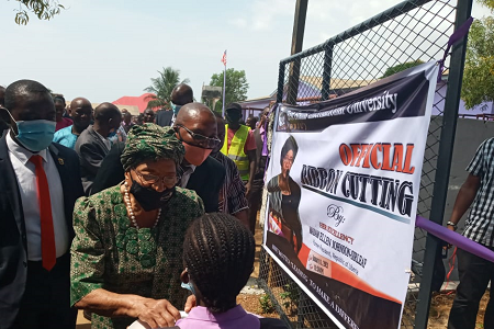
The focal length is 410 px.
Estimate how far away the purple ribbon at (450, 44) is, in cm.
174.0
